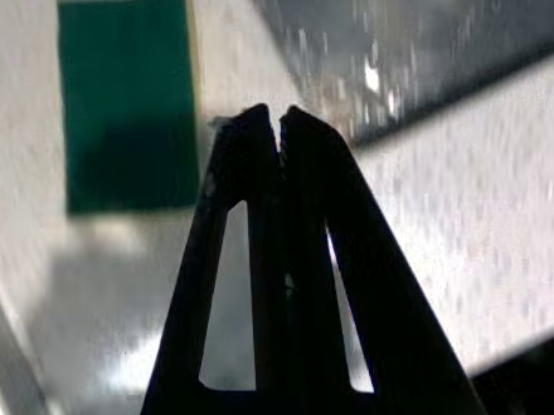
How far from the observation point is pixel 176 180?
0.32m

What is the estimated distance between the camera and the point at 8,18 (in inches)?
13.41

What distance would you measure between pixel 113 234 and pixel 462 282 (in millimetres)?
145

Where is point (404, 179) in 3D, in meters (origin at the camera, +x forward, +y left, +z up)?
(0.346, -0.052, 0.012)

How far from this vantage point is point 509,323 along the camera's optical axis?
344 millimetres

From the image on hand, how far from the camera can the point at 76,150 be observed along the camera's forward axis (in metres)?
0.33

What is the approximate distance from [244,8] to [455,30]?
0.28 meters

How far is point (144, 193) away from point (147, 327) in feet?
0.19

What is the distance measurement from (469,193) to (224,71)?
0.374 ft

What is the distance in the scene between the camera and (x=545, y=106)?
0.35m

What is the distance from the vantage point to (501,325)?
1.130ft

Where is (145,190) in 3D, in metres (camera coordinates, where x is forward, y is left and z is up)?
(0.325, 0.054, 0.007)

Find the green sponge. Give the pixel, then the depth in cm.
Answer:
[127, 93], 32.2 cm

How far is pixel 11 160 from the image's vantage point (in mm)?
337

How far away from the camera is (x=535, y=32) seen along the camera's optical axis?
22.67 inches
